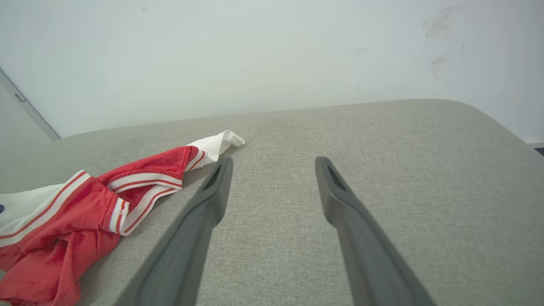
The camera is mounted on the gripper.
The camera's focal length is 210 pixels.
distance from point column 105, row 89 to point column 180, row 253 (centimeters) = 85.8
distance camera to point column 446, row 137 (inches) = 12.4
